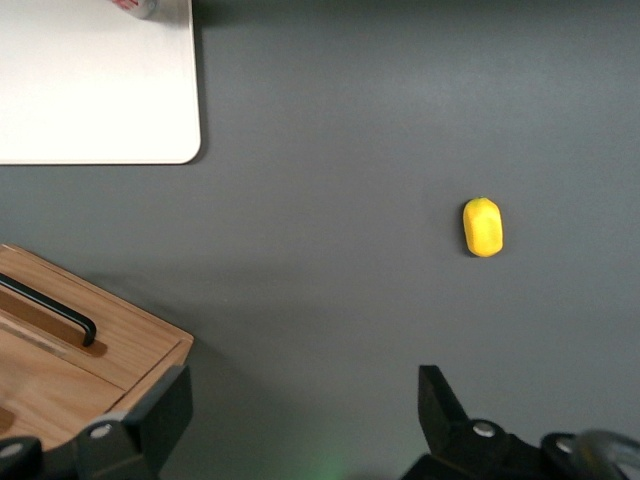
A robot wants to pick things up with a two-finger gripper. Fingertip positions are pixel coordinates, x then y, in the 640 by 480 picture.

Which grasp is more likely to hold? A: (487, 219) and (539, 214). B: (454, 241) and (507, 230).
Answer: B

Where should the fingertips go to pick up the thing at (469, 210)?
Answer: [[453, 229], [504, 221]]

